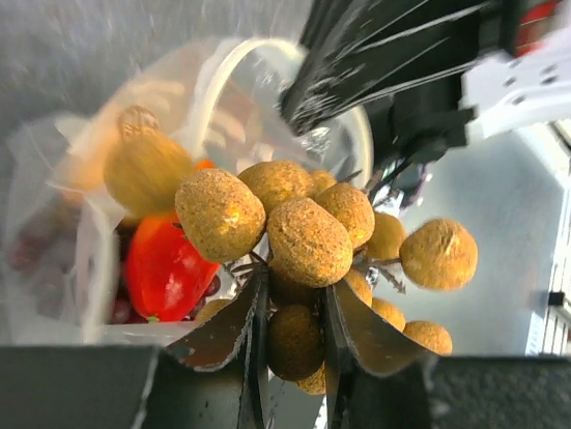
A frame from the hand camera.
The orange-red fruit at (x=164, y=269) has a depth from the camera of 24.4 centimetres.
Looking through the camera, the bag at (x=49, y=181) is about 31.7 centimetres away.
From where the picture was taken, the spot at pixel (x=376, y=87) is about 16.1 centimetres away.
